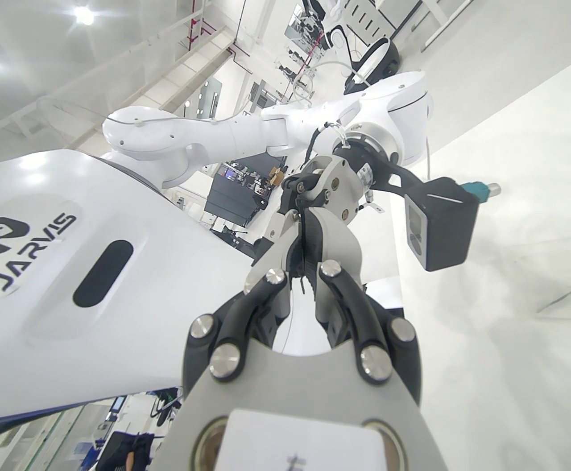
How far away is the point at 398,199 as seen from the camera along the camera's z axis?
55.4cm

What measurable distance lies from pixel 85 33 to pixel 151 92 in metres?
1.36

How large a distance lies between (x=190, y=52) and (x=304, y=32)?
114.53 inches

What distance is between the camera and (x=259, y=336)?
75mm

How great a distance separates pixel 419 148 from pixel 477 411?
1.184ft

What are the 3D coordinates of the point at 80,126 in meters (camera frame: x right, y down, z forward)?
(-3.973, -1.671, 3.541)

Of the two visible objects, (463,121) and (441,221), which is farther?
(463,121)

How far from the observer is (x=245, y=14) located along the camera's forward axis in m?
5.08

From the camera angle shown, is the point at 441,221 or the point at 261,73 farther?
the point at 261,73

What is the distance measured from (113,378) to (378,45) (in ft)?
10.76

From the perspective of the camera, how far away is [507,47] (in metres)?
1.26

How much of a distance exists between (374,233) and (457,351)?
1.29 m

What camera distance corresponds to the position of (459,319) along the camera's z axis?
32.8 centimetres

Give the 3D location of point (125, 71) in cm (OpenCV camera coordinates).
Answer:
(-354.4, -296.4, 396.5)

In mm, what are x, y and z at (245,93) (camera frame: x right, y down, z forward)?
(-1664, -3686, 5764)

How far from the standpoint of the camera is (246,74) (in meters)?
5.67

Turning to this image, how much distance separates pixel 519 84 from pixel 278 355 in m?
1.81

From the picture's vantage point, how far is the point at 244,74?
5.66m

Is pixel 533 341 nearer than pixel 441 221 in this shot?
No

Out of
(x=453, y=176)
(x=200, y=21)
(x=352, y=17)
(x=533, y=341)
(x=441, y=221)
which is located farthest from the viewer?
(x=200, y=21)

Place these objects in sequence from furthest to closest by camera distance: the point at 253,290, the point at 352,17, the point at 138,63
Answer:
1. the point at 138,63
2. the point at 352,17
3. the point at 253,290

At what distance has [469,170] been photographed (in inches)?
16.73

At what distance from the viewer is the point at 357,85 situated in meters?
2.44
